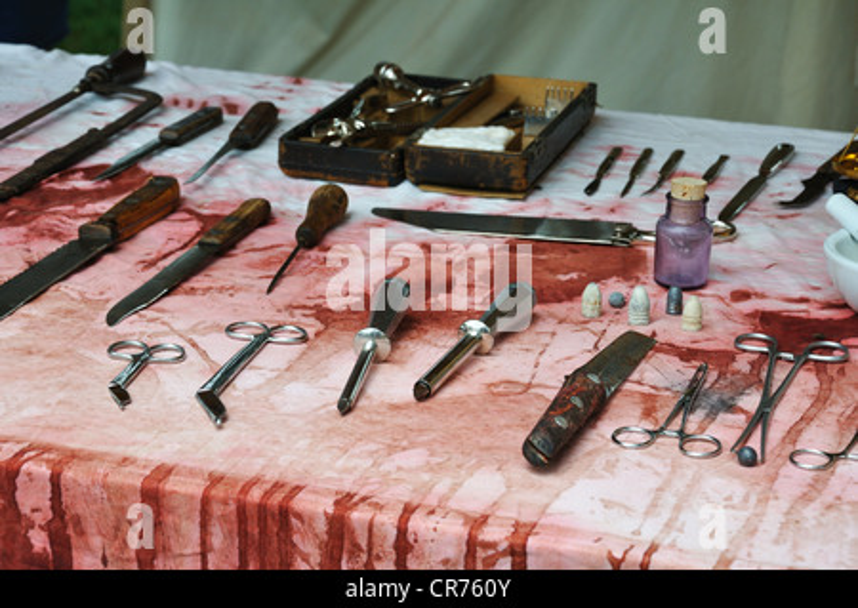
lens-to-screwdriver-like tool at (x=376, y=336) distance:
1.38 metres.
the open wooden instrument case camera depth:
1.71 metres.
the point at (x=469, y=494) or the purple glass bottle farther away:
The purple glass bottle.
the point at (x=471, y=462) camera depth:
1.27 metres.
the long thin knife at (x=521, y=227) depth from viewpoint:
1.64 metres.
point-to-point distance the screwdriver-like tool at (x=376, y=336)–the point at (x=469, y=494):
0.19 metres.
